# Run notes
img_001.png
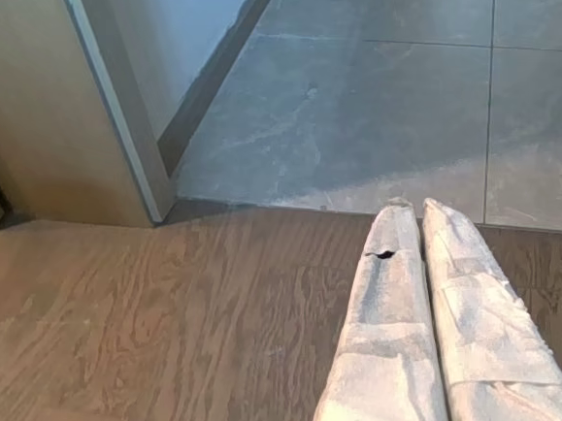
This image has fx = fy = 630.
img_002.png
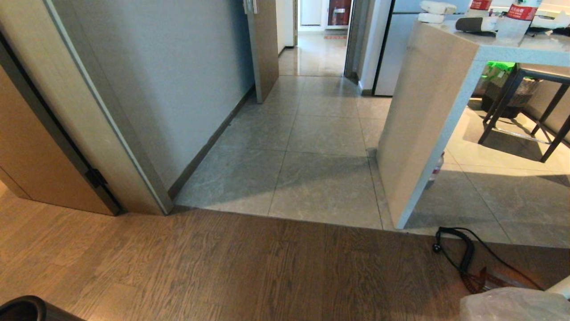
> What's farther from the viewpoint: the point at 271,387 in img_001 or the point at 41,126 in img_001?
It's the point at 41,126 in img_001.
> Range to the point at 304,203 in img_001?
Looks like 113.4 centimeters.
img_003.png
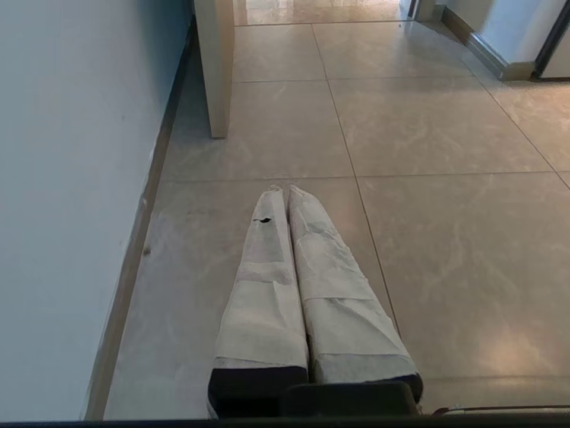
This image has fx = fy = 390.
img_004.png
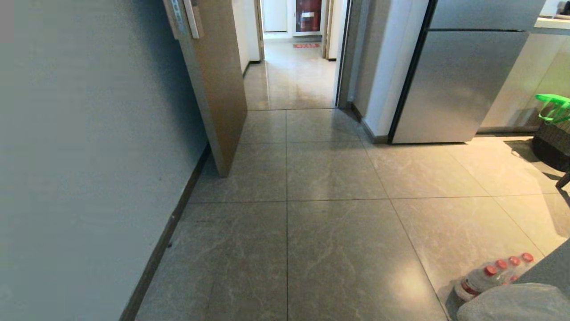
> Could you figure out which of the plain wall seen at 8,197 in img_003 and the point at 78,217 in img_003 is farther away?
The more distant is the point at 78,217 in img_003.
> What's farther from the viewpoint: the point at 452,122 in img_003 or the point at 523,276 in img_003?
The point at 452,122 in img_003 lies farther out.
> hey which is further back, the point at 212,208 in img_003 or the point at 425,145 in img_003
That's the point at 425,145 in img_003.
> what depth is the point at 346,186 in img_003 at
Approximately 115.6 centimeters.
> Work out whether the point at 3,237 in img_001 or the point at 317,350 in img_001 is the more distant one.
The point at 3,237 in img_001, I'd say.
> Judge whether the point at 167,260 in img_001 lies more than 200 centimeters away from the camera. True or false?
False
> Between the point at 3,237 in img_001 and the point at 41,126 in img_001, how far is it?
Looks like 24.9 centimeters.
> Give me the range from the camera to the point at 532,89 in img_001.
The point at 532,89 in img_001 sits about 131.5 centimeters away.
